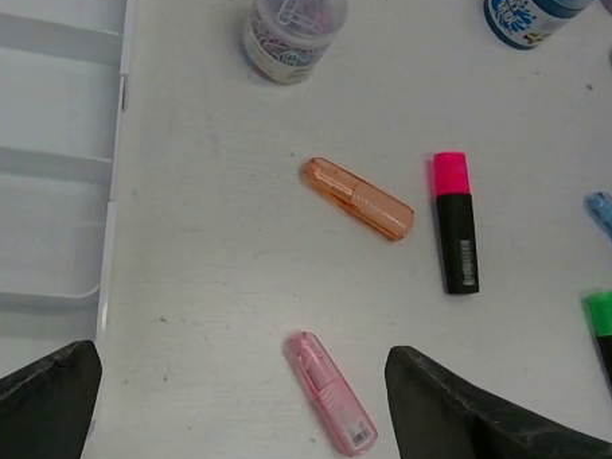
1. The blue jar, left or right of the fingertips, and how much?
1. right: 212mm
2. left: 212mm
1.
2. Is the orange marker @ (x=345, y=190) positioned to the left or right of the gripper in this frame?
1. left
2. right
2.
3. How far must the jaws travel forward to reach the level of the pink marker @ (x=351, y=430)?
1. 64mm
2. 32mm
1.
